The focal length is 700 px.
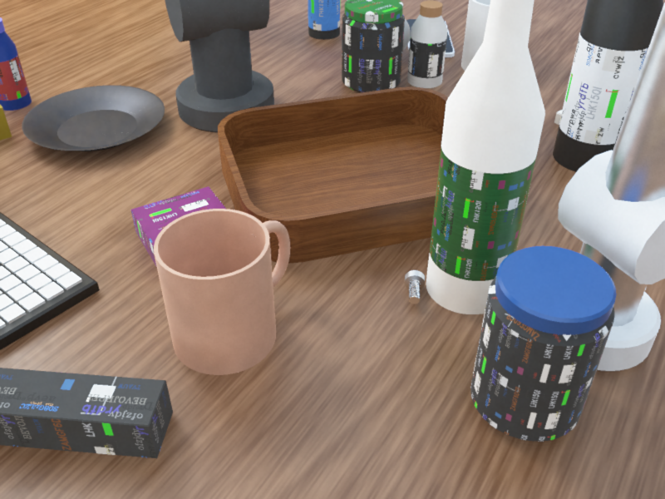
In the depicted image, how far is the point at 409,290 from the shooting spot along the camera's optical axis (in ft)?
2.102

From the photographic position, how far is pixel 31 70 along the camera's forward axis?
40.84 inches

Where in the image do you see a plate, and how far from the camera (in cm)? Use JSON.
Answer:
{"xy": [93, 118], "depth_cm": 91.1}

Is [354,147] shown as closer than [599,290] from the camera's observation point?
No

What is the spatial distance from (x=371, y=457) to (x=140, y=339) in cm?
22.9

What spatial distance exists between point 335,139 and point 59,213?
336 mm

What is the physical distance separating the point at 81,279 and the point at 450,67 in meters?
0.648

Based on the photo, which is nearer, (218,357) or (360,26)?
(218,357)

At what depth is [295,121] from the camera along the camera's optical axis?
2.792 feet

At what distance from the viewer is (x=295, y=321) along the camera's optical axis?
62.3 cm

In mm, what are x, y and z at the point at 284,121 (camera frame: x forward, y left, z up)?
(847, 58, 156)

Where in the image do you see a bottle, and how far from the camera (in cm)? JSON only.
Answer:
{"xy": [427, 46], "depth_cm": 95.3}

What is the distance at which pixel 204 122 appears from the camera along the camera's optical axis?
34.64 inches

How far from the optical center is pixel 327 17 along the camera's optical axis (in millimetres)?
1106

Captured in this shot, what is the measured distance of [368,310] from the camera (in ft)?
2.079

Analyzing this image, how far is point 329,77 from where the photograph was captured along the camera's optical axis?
3.338 ft

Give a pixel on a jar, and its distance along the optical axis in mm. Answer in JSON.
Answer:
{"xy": [541, 341], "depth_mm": 455}

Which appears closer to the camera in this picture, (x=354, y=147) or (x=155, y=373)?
(x=155, y=373)

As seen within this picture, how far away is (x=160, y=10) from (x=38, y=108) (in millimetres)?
419

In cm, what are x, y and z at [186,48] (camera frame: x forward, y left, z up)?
(110.0, 23.0, 31.7)
